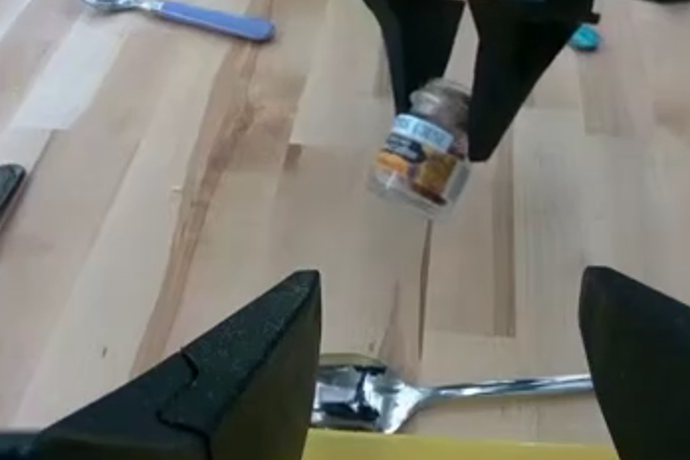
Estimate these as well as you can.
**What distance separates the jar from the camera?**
0.272 m.

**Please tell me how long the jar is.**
0.056 m.

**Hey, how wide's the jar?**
0.034 m.

